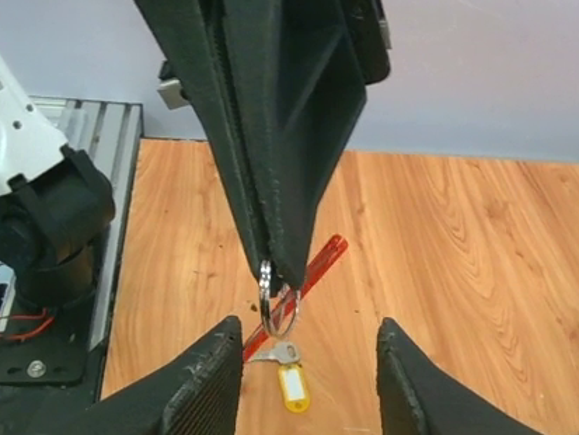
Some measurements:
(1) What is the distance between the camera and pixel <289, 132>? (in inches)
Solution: Around 6.2 inches
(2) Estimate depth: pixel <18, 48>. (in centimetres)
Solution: Around 74.0 centimetres
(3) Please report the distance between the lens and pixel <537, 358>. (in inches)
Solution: Around 22.6 inches
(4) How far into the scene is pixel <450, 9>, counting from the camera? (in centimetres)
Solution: Around 73.2 centimetres
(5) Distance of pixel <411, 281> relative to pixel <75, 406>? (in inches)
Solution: Around 13.6 inches
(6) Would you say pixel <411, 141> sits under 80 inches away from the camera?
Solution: Yes
